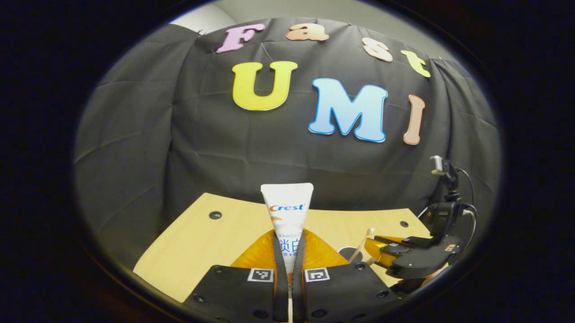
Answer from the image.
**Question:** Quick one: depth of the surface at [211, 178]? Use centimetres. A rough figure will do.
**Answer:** 81 cm

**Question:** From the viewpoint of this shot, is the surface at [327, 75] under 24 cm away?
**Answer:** no

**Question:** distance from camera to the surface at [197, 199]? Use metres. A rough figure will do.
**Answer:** 0.58 m

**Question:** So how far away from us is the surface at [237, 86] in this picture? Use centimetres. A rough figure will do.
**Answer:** 64 cm

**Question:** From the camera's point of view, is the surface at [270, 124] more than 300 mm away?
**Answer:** yes

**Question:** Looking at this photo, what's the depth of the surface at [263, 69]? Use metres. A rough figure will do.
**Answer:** 0.60 m

